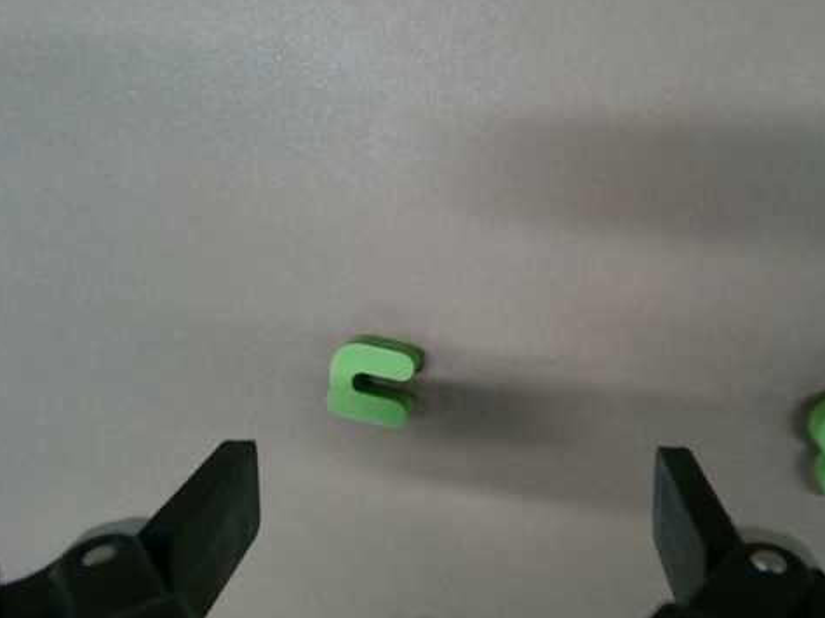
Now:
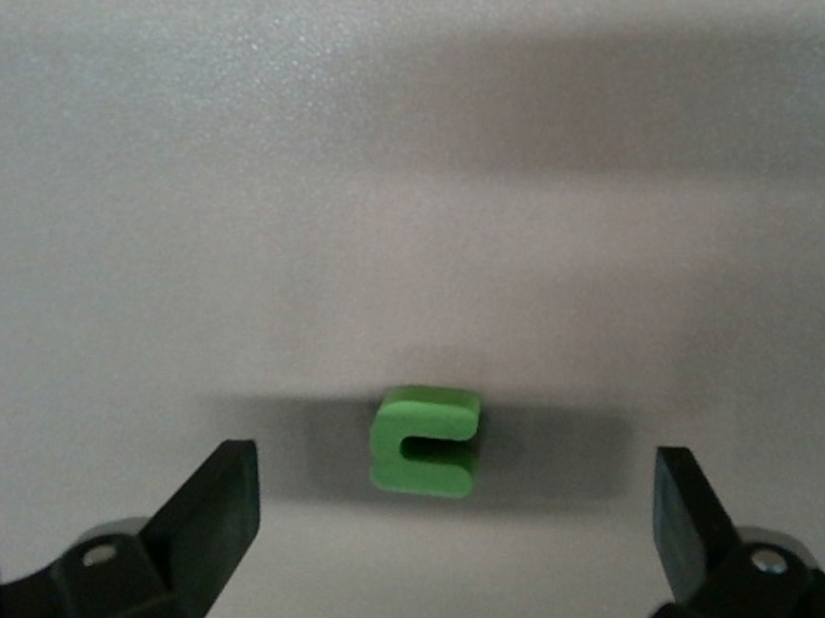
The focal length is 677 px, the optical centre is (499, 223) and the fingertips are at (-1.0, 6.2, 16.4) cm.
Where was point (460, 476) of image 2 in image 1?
[397, 410]
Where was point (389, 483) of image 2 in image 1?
[339, 409]
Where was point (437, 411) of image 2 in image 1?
[386, 355]
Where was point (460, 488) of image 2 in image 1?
[395, 420]
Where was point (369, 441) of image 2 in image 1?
[328, 373]
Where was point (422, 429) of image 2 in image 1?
[371, 367]
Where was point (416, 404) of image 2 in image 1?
[369, 348]
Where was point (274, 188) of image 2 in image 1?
[280, 167]
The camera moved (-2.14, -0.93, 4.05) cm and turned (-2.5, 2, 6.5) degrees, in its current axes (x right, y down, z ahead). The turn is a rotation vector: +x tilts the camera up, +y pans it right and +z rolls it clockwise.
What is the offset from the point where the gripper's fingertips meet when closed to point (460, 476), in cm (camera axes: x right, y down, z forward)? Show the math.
Match in image 1: (397, 410)
Lens distortion: small
Corrected for the turn = (397, 410) rotated by (2.5, -2, -6.5) degrees = (394, 391)
Shift in y = 391 − 476 = -85 px
Pixels from centre = 391 − 223 = 168 px
Depth = (focal length × move down − pixels from centre × move ahead) ÷ shift = (677 × (-0.93) − 168 × 4.05) ÷ (-85) = (-629.61 − 680.4) ÷ (-85) = -1310.01 ÷ (-85) = 15.4 cm
Right of the camera = (x − centre x) × depth ÷ focal length = (460 − 499) × 15.4 ÷ 677 = -0.9 cm
Down from the camera = (y − centre y) × depth ÷ focal length = (476 − 223) × 15.4 ÷ 677 = 5.8 cm
Offset = (right, down, depth) − fingertips = (-0.9, 5.8, 15.4) − (-1.0, 6.2, 16.4) = (0.1, -0.4, -1.0) cm
If I closed now, would that point be between the fingertips? yes
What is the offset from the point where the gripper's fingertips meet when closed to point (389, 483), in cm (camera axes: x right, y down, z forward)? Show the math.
Match in image 1: (339, 409)
Lens distortion: small
Corrected for the turn = (339, 409) rotated by (2.5, -2, -6.5) degrees = (336, 397)
Shift in y = 397 − 483 = -86 px
Pixels from centre = 397 − 223 = 174 px
Depth = (focal length × move down − pixels from centre × move ahead) ÷ shift = (677 × (-0.93) − 174 × 4.05) ÷ (-86) = (-629.61 − 704.7) ÷ (-86) = -1334.31 ÷ (-86) = 15.5 cm
Right of the camera = (x − centre x) × depth ÷ focal length = (389 − 499) × 15.5 ÷ 677 = -2.5 cm
Down from the camera = (y − centre y) × depth ÷ focal length = (483 − 223) × 15.5 ÷ 677 = 6.0 cm
Offset = (right, down, depth) − fingertips = (-2.5, 6.0, 15.5) − (-1.0, 6.2, 16.4) = (-1.5, -0.2, -0.9) cm
If I closed now, would that point be between the fingertips? yes
